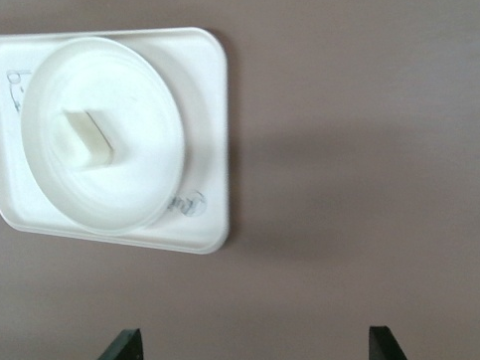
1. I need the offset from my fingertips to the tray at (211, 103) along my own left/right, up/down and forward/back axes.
For the jaws to reach the tray at (211, 103), they need to travel 2.1 in left, 4.8 in up and 8.6 in forward.
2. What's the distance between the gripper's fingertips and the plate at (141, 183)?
The gap from the gripper tips to the plate at (141, 183) is around 11.2 in.
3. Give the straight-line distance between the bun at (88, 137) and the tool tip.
From the end effector fingertips to the bun at (88, 137) it is 13.0 in.
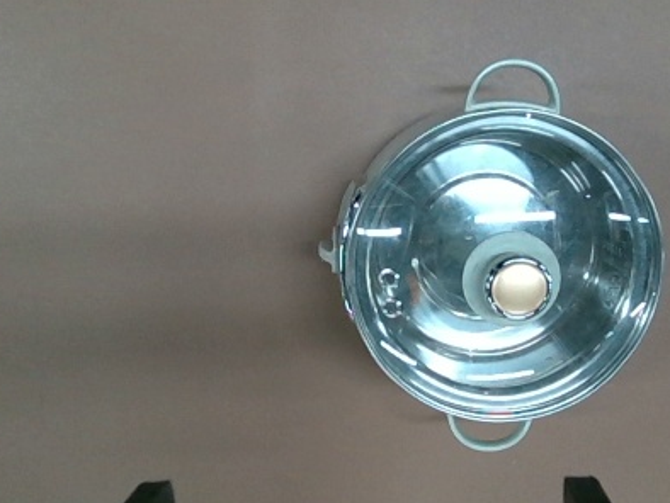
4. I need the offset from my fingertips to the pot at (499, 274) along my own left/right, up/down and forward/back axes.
For the jaws to reach the pot at (499, 274), they need to travel 2.8 in right, 0.4 in up and 11.4 in forward.
